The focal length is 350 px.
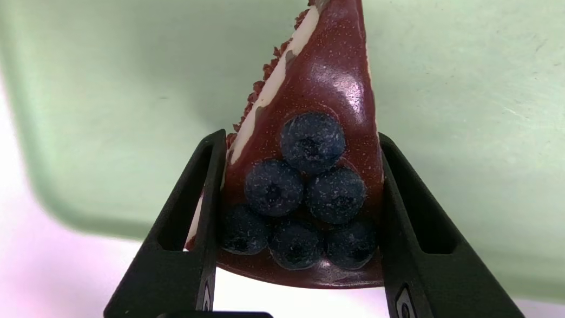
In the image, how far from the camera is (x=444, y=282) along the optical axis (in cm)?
8.0

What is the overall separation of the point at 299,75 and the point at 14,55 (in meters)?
0.182

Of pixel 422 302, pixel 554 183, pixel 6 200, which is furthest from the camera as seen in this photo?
pixel 6 200

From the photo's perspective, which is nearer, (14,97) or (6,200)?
(14,97)

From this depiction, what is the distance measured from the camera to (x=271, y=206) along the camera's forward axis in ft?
0.339

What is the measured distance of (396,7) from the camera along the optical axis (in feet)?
0.494

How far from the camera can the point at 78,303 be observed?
0.260m

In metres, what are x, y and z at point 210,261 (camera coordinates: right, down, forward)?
(-0.020, 0.028, 0.094)

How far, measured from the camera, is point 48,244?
0.241 metres

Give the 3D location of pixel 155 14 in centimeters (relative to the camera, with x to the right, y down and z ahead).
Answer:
(-6.2, -7.0, 16.7)

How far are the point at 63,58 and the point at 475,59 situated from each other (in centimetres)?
20.4

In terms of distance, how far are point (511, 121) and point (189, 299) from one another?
15.7cm

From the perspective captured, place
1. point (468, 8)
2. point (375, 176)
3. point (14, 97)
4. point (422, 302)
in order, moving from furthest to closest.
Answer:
point (14, 97) → point (468, 8) → point (375, 176) → point (422, 302)

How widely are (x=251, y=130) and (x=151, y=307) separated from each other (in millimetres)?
55

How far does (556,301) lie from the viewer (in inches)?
7.53

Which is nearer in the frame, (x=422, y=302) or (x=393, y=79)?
(x=422, y=302)

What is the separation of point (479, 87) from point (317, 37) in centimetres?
9.7

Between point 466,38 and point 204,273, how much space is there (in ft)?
0.463

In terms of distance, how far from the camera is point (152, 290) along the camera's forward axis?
75mm

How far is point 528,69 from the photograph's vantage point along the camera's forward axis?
0.500 feet

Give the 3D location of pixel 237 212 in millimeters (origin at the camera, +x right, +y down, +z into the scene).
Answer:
(-14, 16, 108)

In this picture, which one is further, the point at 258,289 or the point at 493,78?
the point at 258,289

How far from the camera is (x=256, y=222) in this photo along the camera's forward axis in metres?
0.108
